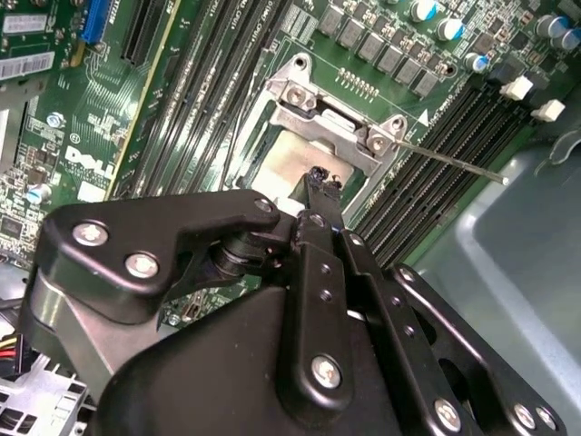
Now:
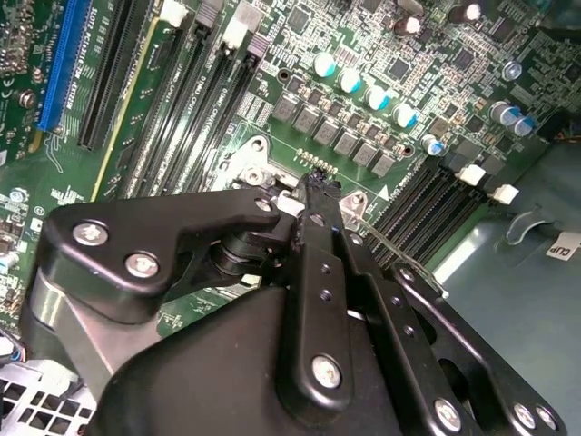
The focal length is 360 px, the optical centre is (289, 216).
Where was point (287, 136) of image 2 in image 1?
[330, 54]
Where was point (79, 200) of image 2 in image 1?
[116, 126]
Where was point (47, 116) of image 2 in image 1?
[91, 27]
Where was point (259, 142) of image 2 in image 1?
[301, 61]
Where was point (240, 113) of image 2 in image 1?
[284, 28]
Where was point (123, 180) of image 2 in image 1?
[164, 99]
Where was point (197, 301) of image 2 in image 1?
hidden
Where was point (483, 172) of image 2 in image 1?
[530, 85]
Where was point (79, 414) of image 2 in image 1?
hidden
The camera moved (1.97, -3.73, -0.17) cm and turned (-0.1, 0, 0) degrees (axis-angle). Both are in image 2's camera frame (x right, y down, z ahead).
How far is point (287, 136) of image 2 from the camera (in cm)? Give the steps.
Match in image 1: (330, 54)
Lens distortion: small
Without the rotation = (330, 54) rotated by (0.1, 0, 0) degrees = (330, 53)
Disparity in y = 53 − 136 = -83 px
Pixels from centre = 53 − 216 = -163 px
Depth = (focal length × move down − pixels from centre × move ahead) / disparity = (360 × (-3.73) − (-163) × (-0.17)) / (-83) = (-1342.8 − 27.71) / (-83) = -1370.51 / (-83) = 16.5 cm
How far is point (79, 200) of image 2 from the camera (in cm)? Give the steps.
Match in image 1: (116, 126)
Lens distortion: small
Without the rotation = (116, 126) rotated by (0.1, 0, 0) degrees = (116, 125)
Disparity in y = 125 − 200 = -75 px
Pixels from centre = 125 − 216 = -91 px
Depth = (focal length × move down − pixels from centre × move ahead) / disparity = (360 × (-3.73) − (-91) × (-0.17)) / (-75) = (-1342.8 − 15.47) / (-75) = -1358.27 / (-75) = 18.1 cm
